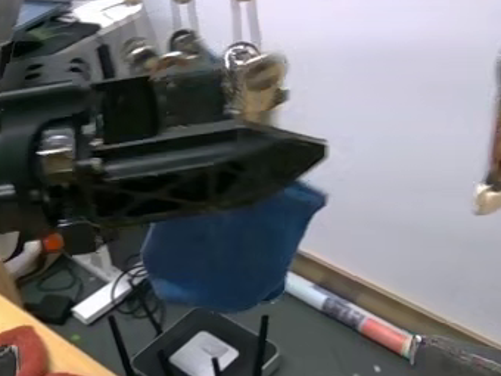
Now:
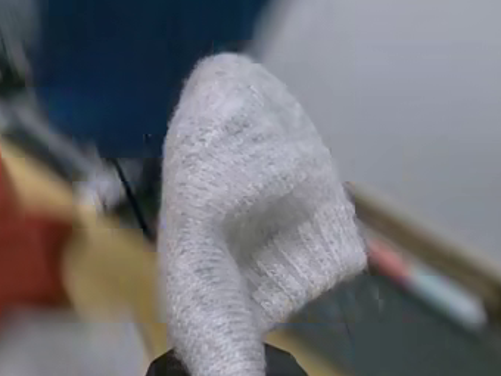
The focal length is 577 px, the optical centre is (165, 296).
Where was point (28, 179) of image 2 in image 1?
[63, 355]
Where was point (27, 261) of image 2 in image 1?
out of view
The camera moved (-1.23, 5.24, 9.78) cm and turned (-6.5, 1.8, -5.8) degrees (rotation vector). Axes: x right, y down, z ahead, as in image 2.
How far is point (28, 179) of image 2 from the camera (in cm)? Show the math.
Same point in image 1: (63, 355)
Lens distortion: small
Without the rotation = (63, 355) rotated by (6.5, -1.8, 5.8) degrees = (43, 278)
Parallax in y = 278 - 179 = 99 px
Pixels from centre = 278 - 296 = -18 px
Depth = (focal length * move down - pixels from centre * move ahead) / parallax = (577 * 5.24 - (-18) * 9.78) / 99 = (3023.48 - (-176.04)) / 99 = 3199.52 / 99 = 32.3 cm
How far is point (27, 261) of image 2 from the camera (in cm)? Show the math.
Same point in image 1: out of view, so can't triangulate
Depth ≈ 27.4 cm
